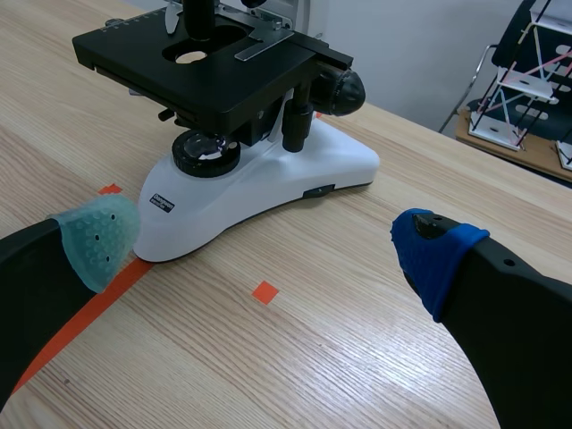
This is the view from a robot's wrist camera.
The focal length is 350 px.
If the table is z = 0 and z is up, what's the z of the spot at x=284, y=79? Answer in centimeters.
18.1 cm.

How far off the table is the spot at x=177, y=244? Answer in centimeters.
3.0 cm.

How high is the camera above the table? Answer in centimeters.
31.0 cm.

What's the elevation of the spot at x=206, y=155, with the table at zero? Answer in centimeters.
8.7 cm.

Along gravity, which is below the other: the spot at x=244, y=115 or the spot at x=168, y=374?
The spot at x=168, y=374.

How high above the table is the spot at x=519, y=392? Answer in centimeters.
23.6 cm.

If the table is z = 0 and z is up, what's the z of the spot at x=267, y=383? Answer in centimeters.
0.0 cm.

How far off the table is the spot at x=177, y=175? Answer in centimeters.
7.1 cm.

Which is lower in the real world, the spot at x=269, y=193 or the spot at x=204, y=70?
The spot at x=269, y=193.

